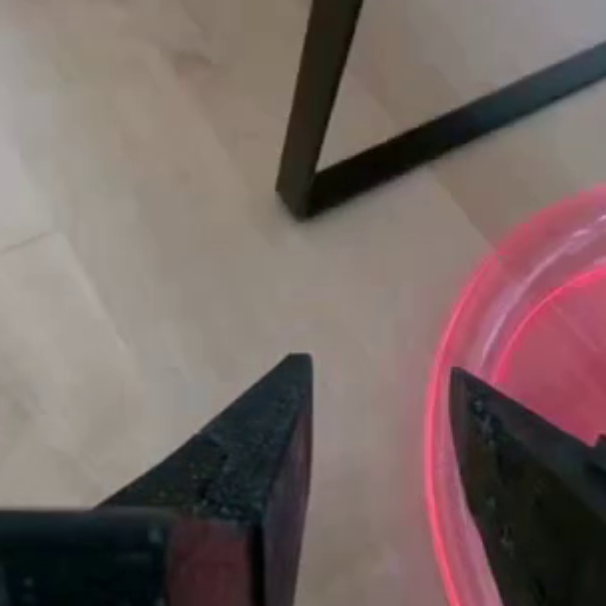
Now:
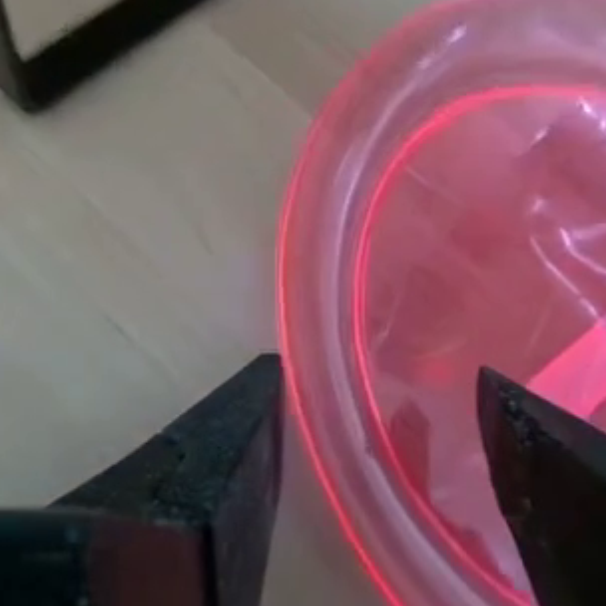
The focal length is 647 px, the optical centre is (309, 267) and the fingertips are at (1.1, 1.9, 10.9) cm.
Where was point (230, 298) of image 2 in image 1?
[403, 384]
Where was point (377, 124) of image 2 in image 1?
[534, 271]
